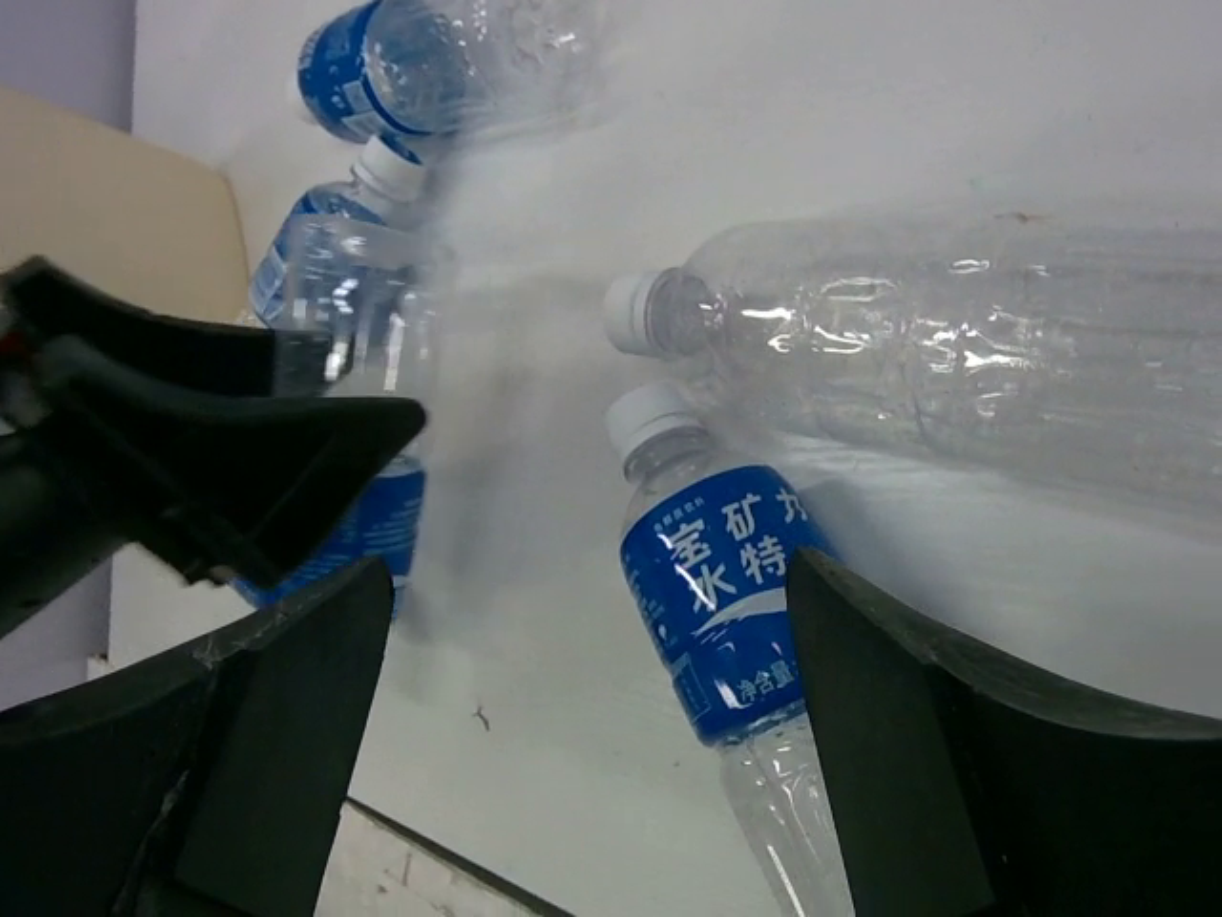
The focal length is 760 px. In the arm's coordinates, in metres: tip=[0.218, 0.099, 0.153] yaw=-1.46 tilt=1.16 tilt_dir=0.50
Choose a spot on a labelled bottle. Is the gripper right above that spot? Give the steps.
Labelled bottle: at (716, 595)
Spot straight below the gripper: (863, 561)
Gap right in the picture ≈ -0.019 m
Gap up in the picture ≈ -0.009 m
Picture right, in the arm's axes = (cos(yaw), sin(yaw)) = (cos(-1.46), sin(-1.46)) = (0.111, -0.994)
Picture up, in the arm's axes = (-sin(yaw), cos(yaw)) = (0.994, 0.111)
Move = gap right · picture right + gap up · picture up = -0.019 · (0.111, -0.994) + (-0.009) · (0.994, 0.111) = (-0.011, 0.018) m
Goal = tip + move = (0.218, 0.099) + (-0.011, 0.018) = (0.207, 0.117) m
Length of the move = √((-0.011)² + 0.018²) = 0.021 m
Lined up (within 0.02 m)? 0.021 ≥ 0.02, so no
